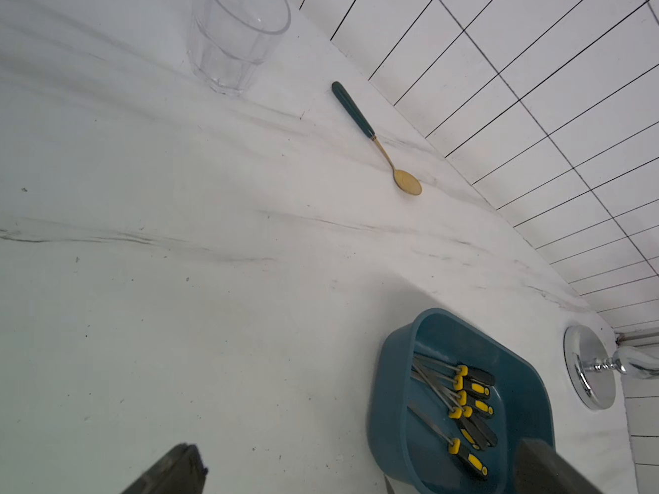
Along the gripper's pointing direction, the spoon located at x=407, y=182 lies ahead of the fingertips by 0.43m.
For the fingers to line up with the spoon located at x=407, y=182, the hand should shift 0.09m to the right.
